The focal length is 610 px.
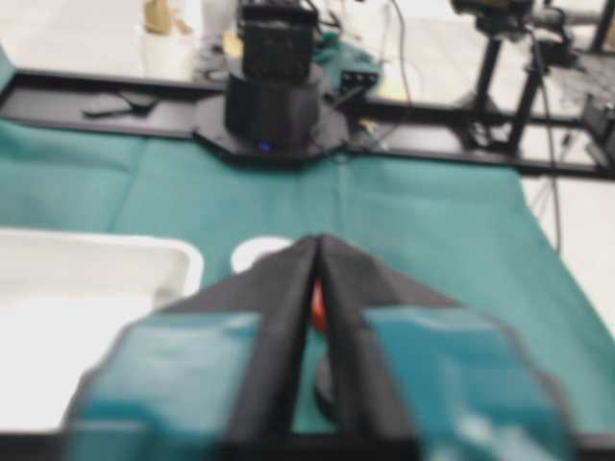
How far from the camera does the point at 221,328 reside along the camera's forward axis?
3.59 inches

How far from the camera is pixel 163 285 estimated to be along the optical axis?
0.551m

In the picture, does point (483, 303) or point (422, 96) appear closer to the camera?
point (483, 303)

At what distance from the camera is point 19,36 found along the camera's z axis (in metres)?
2.865

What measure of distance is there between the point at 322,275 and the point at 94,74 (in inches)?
34.39

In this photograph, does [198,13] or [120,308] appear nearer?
[120,308]

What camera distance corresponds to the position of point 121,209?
0.656 meters

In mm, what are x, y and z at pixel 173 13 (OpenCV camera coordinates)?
(-471, -808, 2316)

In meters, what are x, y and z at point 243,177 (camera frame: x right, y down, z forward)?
(-0.065, -0.060, 0.743)

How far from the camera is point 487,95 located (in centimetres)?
87.4

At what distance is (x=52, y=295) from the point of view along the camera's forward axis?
0.529m

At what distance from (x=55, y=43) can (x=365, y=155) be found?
8.103 feet

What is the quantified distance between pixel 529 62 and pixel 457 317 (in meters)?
0.761

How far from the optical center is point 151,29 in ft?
7.484

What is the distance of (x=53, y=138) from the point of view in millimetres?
764

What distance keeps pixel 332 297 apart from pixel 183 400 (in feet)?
0.190

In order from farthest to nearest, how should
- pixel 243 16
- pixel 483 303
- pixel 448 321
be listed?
pixel 243 16, pixel 483 303, pixel 448 321

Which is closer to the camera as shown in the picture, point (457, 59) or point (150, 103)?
point (150, 103)

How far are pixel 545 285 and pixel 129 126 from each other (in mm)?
548

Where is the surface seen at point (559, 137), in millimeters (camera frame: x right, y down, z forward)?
(394, -134, 916)

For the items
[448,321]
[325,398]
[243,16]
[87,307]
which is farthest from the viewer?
[243,16]

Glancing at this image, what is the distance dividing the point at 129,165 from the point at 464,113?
488mm

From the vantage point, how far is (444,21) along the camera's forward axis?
3.530m
